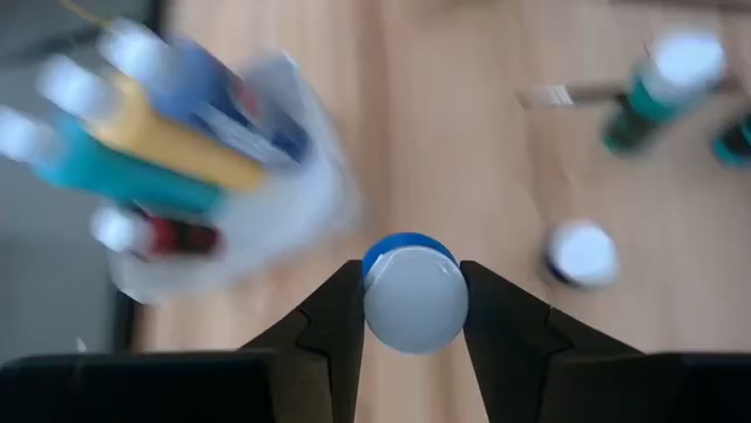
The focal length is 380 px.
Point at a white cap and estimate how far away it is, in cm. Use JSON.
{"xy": [415, 286], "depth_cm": 9.3}
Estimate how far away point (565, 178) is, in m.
0.28
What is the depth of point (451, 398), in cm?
27.4
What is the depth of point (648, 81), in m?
0.20
